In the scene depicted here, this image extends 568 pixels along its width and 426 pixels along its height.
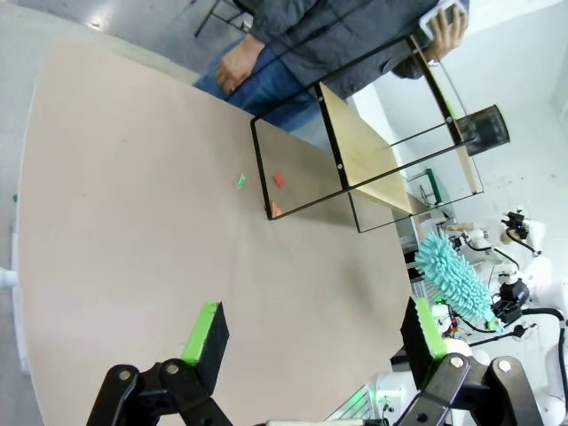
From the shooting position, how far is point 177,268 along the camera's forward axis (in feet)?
1.24

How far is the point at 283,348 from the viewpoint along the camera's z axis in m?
0.48

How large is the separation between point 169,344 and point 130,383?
0.906 ft

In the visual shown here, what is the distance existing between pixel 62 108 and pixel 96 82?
7.2cm

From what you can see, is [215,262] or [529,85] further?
[529,85]

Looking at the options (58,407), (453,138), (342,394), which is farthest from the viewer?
(342,394)

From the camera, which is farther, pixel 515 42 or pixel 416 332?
pixel 515 42

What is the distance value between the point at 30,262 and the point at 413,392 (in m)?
1.06

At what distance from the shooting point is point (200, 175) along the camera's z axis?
0.46 m

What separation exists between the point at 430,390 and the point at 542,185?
3.73 meters

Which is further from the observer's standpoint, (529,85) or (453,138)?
(529,85)

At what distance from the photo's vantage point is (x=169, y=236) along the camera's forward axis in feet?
1.26

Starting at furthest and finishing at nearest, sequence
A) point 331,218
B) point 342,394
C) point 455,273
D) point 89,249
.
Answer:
1. point 331,218
2. point 455,273
3. point 342,394
4. point 89,249

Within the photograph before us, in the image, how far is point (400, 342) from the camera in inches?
35.71

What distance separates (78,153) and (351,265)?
0.65 m

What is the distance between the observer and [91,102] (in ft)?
1.11

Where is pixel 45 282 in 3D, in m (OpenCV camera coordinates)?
(-0.225, 0.061, 0.241)

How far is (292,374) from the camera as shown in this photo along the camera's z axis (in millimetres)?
478

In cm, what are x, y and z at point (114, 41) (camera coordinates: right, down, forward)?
(-83.5, -87.2, 126.6)

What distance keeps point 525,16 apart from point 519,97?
3.382 feet

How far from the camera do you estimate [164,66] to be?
1.51 meters

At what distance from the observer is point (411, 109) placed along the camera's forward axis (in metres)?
2.69

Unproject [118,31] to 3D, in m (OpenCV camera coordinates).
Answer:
(-0.846, -0.953, 1.296)
